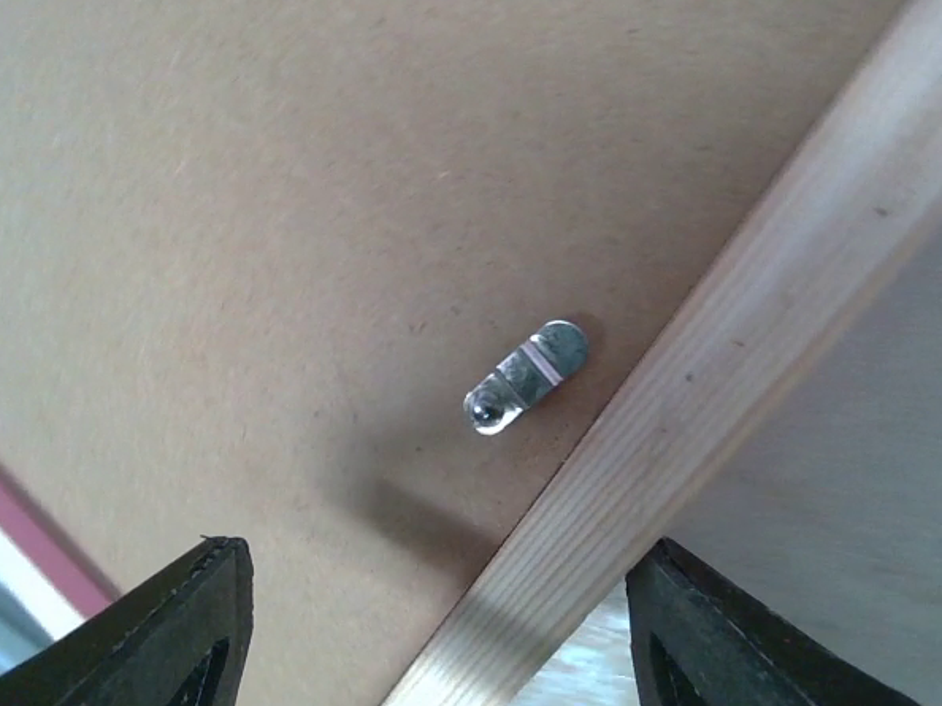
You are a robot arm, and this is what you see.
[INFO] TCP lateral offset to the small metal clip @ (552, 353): Right: 18 mm
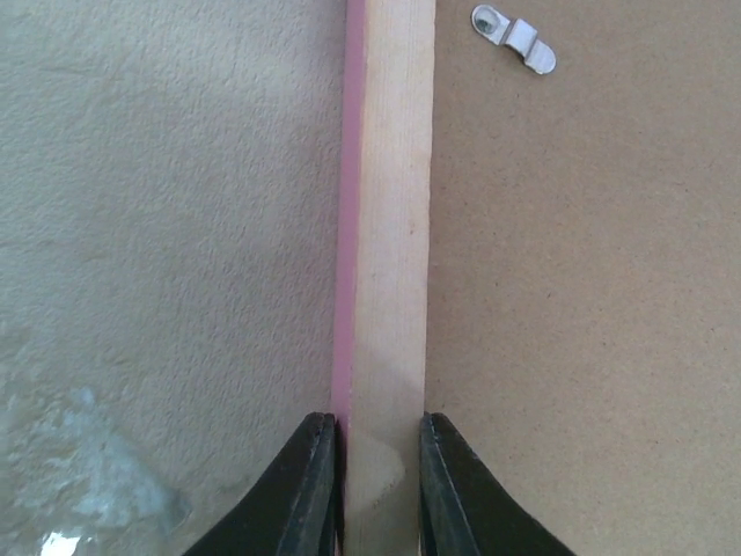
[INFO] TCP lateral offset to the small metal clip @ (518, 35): Right: 37 mm
